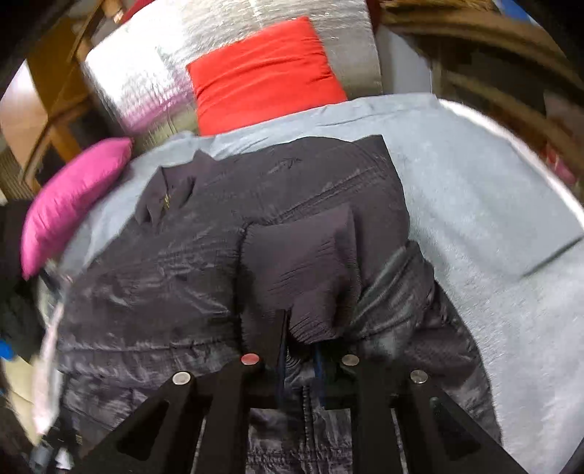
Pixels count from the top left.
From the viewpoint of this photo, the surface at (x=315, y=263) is 14.1 cm away.
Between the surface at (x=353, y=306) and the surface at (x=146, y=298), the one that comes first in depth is the surface at (x=353, y=306).
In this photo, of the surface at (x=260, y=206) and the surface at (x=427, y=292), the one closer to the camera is the surface at (x=427, y=292).
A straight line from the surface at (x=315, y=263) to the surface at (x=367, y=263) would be 3.3 cm long.
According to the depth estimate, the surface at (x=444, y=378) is 9.3 cm from the camera.
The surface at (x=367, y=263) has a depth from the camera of 13.2 cm.
